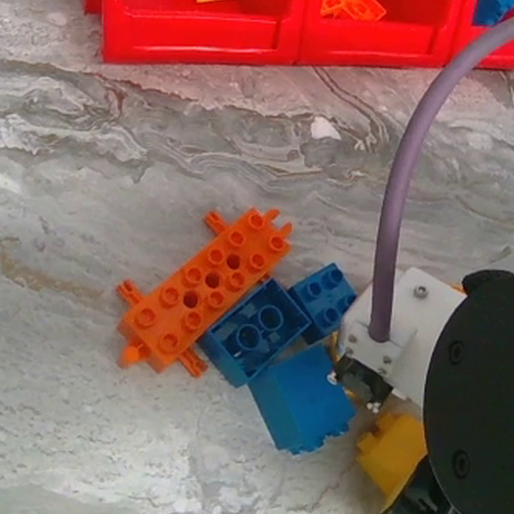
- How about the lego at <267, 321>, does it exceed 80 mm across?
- No
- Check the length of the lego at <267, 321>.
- 51 mm
